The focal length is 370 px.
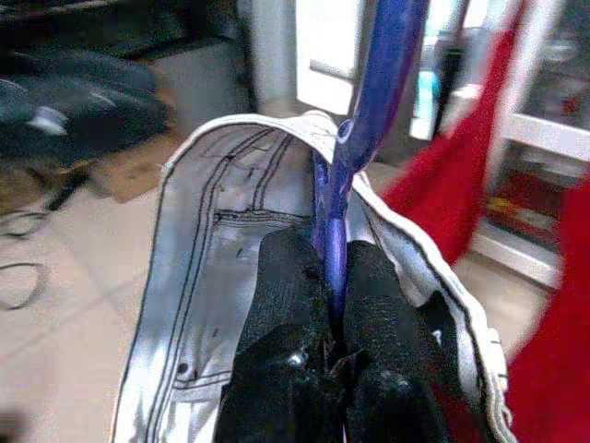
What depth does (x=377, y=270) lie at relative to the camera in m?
0.075

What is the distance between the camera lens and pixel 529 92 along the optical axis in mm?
878

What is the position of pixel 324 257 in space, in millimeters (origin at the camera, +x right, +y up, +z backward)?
(6, -9, -82)

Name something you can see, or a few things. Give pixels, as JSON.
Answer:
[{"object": "blue hanger", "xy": [370, 93]}]

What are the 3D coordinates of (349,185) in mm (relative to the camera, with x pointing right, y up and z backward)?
(12, 7, -79)

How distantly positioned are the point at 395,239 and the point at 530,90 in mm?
998

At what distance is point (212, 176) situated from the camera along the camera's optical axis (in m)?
0.138

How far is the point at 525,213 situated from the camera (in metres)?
1.124

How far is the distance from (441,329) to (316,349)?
35mm

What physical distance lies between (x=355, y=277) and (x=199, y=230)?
9.3 cm

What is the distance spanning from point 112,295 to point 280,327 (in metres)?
1.173

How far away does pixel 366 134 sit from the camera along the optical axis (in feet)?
0.209

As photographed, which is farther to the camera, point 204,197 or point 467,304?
point 204,197

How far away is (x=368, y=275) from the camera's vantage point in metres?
0.074

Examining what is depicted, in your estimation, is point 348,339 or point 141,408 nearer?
point 348,339

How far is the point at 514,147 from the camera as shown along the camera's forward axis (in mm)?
959

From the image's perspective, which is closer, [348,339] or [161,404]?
[348,339]

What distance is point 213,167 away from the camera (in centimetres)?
13.5
